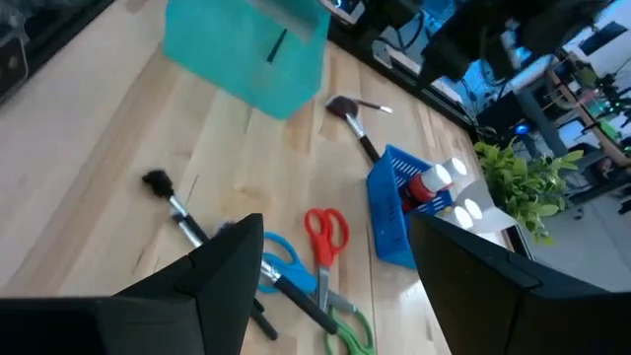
What's the depth to the scissors at (325, 233)?
(a) 0.16m (b) 0.35m (c) 0.75m (d) 1.61m

b

Can you tell how far point (612, 142) is from the camera?
(a) 1.43m (b) 5.34m (c) 2.76m (d) 10.32m

c

What depth does the camera see point (509, 99) at?
(a) 0.82m (b) 3.36m (c) 0.40m (d) 1.66m

b

